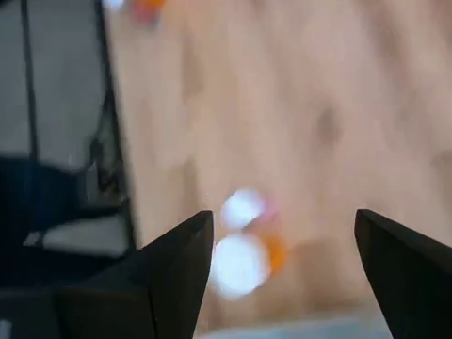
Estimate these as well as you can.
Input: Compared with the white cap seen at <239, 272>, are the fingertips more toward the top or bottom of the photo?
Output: top
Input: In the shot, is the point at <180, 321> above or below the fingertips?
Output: below
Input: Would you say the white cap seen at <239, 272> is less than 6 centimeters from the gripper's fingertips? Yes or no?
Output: no
